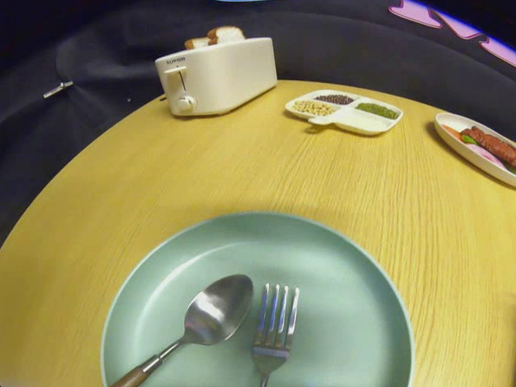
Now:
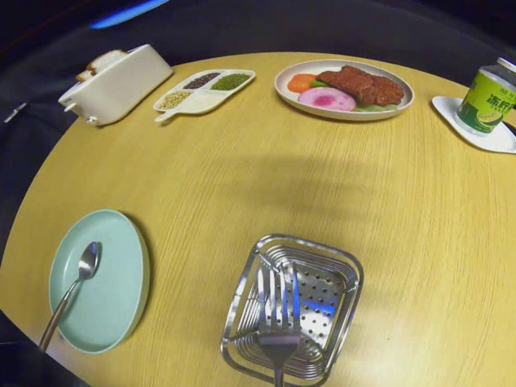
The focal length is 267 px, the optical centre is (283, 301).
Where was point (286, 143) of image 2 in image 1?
[478, 199]
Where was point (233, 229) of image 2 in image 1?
[480, 284]
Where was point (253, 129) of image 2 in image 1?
[439, 174]
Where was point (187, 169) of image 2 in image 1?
[388, 196]
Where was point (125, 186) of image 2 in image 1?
[278, 192]
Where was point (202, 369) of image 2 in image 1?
out of view
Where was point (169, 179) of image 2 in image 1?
[367, 202]
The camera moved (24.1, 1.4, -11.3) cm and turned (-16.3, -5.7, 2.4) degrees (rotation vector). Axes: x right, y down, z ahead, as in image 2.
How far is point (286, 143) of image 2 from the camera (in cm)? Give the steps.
Match in image 1: (478, 199)
Lens distortion: too large to triangulate
Depth by eye ≈ 27.1 cm
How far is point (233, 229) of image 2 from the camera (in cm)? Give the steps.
Match in image 1: (480, 284)
Lens distortion: too large to triangulate
Depth by eye ≈ 27.0 cm
